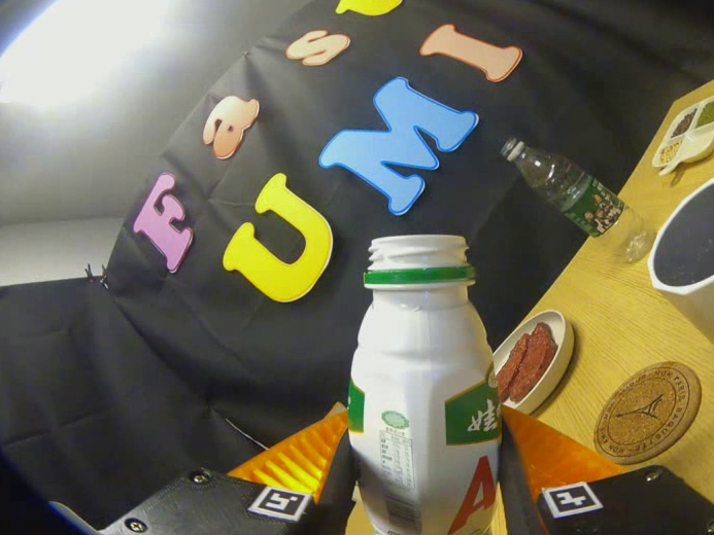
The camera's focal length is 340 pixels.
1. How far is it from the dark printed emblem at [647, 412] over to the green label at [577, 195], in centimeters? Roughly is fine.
25 cm.
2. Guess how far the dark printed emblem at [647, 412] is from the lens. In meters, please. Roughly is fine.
0.12 m.
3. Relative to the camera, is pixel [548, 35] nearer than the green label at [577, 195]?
No.
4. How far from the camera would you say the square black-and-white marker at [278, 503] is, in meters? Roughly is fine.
0.06 m.
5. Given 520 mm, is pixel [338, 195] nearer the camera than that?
No.
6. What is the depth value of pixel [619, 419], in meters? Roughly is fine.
0.14 m.
